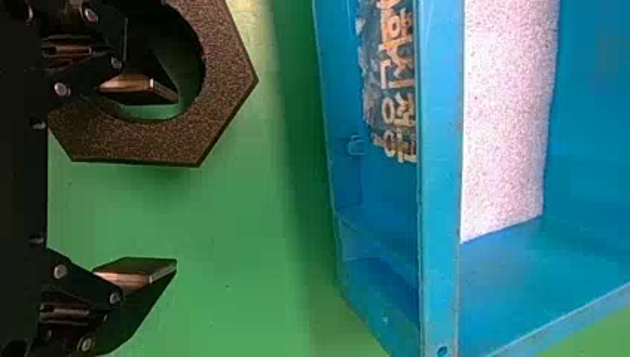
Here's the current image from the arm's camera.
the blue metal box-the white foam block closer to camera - the blue metal box
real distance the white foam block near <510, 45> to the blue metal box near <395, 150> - 160 millimetres
